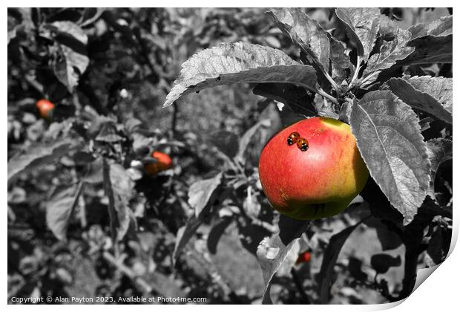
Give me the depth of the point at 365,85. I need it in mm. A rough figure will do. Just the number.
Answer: 567
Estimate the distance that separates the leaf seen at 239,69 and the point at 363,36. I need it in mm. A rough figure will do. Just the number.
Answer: 105
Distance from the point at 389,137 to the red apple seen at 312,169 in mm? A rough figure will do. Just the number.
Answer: 54
